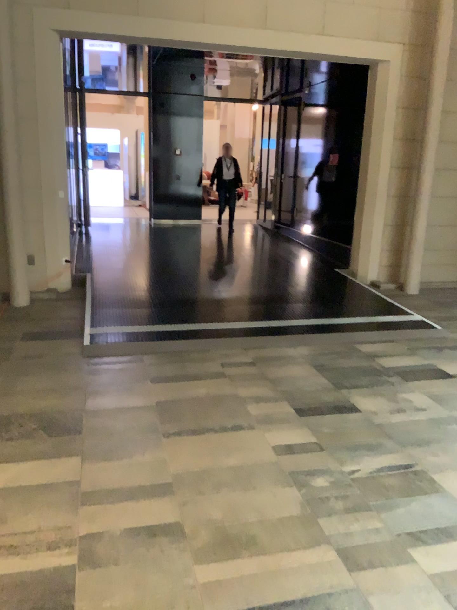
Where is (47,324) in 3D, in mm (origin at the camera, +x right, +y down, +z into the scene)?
(-1780, 204, 4984)

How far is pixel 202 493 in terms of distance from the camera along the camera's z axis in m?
2.51

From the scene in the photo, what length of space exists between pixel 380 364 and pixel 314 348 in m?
0.63

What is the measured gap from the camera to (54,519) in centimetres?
229

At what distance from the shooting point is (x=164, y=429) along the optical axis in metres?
3.12

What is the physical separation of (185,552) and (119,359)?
229cm

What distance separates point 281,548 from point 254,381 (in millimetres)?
1781

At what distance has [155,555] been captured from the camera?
2.10m

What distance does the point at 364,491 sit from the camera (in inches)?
101

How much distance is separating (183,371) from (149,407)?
2.19 feet

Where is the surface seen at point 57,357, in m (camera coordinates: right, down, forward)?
(-1.42, 0.45, 4.21)

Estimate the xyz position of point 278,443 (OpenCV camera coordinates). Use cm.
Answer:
(29, 82, 300)

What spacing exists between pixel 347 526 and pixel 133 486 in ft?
3.44

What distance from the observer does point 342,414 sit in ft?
11.1

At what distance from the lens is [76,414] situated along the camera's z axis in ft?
10.7

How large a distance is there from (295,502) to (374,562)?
47 cm

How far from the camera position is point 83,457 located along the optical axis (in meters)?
2.77

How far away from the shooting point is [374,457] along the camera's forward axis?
2875 millimetres
